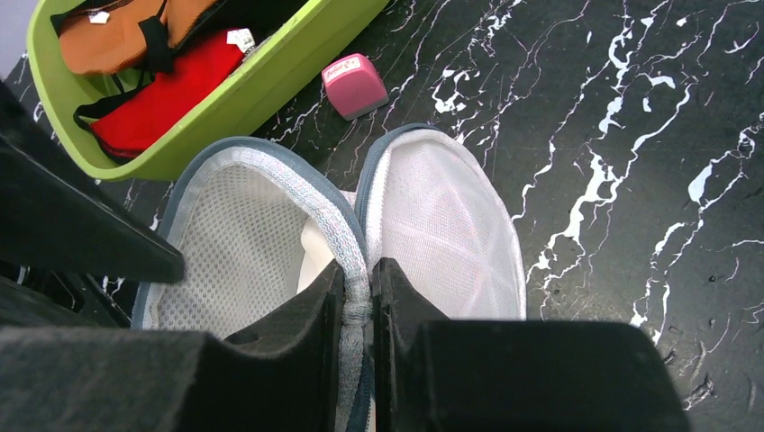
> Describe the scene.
Black gripper fingers are at the edge of a white mesh item with grey-blue trim, over a dark marble-look surface. A small pink block sits just beyond it. At the upper left, a lime-green bin holds orange and red items with black straps.
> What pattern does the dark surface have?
It has irregular white veins, like marble.
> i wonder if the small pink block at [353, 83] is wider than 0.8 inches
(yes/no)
Yes
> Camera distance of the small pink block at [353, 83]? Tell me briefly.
11.8 inches from the camera.
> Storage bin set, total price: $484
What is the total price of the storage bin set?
The storage bin set costs $484.
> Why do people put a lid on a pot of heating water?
A lid traps heat so the water boils faster.
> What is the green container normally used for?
Holding or storing things
